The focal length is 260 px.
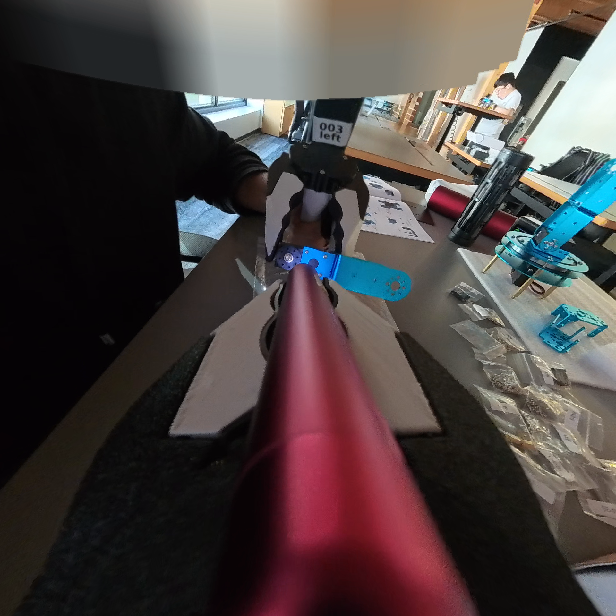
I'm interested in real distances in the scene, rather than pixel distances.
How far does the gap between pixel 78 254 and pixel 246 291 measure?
0.152 metres

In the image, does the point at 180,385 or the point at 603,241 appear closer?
the point at 180,385

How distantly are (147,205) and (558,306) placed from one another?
0.629 metres

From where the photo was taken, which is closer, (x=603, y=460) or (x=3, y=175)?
(x=3, y=175)

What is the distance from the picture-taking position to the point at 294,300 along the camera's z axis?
97 millimetres

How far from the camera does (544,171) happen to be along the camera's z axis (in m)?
2.833

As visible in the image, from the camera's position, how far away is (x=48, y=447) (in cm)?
16.2

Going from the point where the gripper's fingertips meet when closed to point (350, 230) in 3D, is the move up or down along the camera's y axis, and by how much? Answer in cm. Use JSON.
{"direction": "up", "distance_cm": 5.4}

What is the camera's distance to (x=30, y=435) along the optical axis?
19.7cm

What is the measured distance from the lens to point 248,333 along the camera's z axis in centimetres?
9.5

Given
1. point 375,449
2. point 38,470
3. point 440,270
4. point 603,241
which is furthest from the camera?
point 603,241

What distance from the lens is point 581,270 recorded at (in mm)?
377

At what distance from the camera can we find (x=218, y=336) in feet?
0.304

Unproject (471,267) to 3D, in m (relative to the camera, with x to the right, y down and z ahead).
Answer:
(0.308, -0.076, 0.486)

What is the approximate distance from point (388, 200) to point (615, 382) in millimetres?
529

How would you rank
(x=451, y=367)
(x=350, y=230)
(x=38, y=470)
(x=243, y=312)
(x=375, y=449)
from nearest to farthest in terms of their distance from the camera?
(x=375, y=449)
(x=243, y=312)
(x=38, y=470)
(x=350, y=230)
(x=451, y=367)

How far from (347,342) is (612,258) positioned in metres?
2.491

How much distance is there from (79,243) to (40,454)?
0.153m

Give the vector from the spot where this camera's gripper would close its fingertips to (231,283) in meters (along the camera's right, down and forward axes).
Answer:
(-0.092, -0.015, 0.161)

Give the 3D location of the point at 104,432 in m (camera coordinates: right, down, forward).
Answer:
(-0.137, 0.083, 0.174)

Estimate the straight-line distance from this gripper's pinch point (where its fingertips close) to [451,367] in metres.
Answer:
0.224

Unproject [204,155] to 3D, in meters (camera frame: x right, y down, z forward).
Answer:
(-0.155, -0.230, 0.389)

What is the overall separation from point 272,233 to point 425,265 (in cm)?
34.0

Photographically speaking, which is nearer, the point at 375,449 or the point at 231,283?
the point at 375,449

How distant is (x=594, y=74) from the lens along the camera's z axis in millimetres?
4459

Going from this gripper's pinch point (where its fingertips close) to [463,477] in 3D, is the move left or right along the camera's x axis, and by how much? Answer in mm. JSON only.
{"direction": "right", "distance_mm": 33}

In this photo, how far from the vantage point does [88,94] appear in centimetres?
19.8
